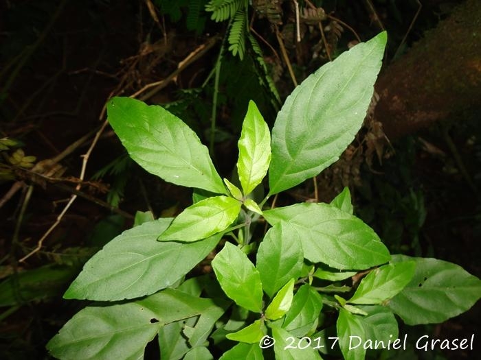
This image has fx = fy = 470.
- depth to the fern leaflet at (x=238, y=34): 0.360 metres
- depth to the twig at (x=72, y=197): 0.405 metres
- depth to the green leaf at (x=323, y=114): 0.247 metres
